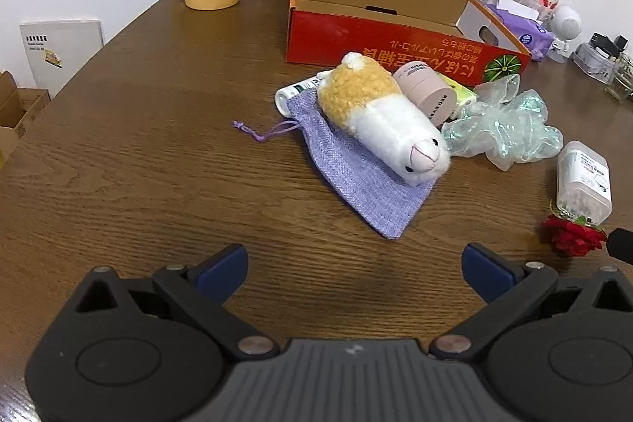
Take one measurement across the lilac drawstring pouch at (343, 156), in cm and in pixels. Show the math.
Physical size ≈ 12.8 cm
Edge pixels: (290, 114), (415, 214)
Size in pixels = √((415 - 290)² + (214 - 114)²) = 160 px
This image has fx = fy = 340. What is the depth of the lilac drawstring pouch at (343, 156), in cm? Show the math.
Distance from the camera = focal length · physical size / size in pixels = 340 · 12.8 / 160 = 27.2 cm
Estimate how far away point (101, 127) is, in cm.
25.8
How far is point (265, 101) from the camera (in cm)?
33.0
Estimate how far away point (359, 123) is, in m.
0.251
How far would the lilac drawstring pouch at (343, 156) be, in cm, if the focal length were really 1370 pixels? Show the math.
Distance from the camera = focal length · physical size / size in pixels = 1370 · 12.8 / 160 = 109.6 cm
